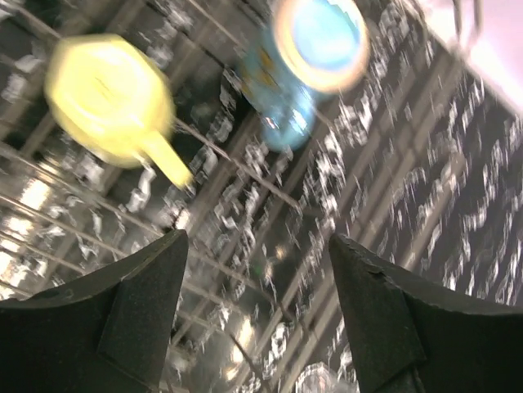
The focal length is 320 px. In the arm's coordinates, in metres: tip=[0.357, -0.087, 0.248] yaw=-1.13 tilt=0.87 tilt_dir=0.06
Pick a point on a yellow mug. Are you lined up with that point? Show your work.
Yellow mug: at (109, 98)
Going straight down, the gripper lands at: (176, 201)
Error right in the picture ~ -0.063 m
Error up in the picture ~ 0.076 m
Picture right, in the arm's axes = (cos(yaw), sin(yaw)) = (cos(-1.13), sin(-1.13)) = (0.427, -0.904)
Picture up, in the arm's axes = (-sin(yaw), cos(yaw)) = (0.904, 0.427)
Move = error right * picture right + error up * picture up = -0.063 * (0.427, -0.904) + 0.076 * (0.904, 0.427) = (0.042, 0.089) m
Goal = tip + move = (0.357, -0.087) + (0.042, 0.089) = (0.399, 0.002) m
Distance to move = sqrt(0.042**2 + 0.089**2) = 0.098 m
Lined up (within 0.02 m)? 0.098 >= 0.02, so no
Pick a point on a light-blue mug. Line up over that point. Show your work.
Light-blue mug: at (314, 49)
Going straight down, the gripper lands at: (176, 201)
Error right in the picture ~ 0.080 m
Error up in the picture ~ 0.128 m
Picture right, in the arm's axes = (cos(yaw), sin(yaw)) = (cos(-1.13), sin(-1.13)) = (0.427, -0.904)
Picture up, in the arm's axes = (-sin(yaw), cos(yaw)) = (0.904, 0.427)
Move = error right * picture right + error up * picture up = 0.080 * (0.427, -0.904) + 0.128 * (0.904, 0.427) = (0.150, -0.018) m
Goal = tip + move = (0.357, -0.087) + (0.150, -0.018) = (0.507, -0.105) m
Distance to move = sqrt(0.150**2 + (-0.018)**2) = 0.151 m
Lined up to begin with (within 0.02 m)? 0.151 >= 0.02, so no
